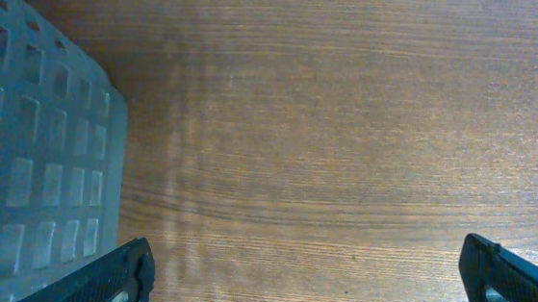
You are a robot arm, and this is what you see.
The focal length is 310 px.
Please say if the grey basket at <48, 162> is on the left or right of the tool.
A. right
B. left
B
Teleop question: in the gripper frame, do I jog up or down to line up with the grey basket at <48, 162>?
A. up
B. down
B
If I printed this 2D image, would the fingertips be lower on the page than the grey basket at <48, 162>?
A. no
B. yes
B
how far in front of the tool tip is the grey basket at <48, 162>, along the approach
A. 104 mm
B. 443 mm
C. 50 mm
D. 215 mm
A
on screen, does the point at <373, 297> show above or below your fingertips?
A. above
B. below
B
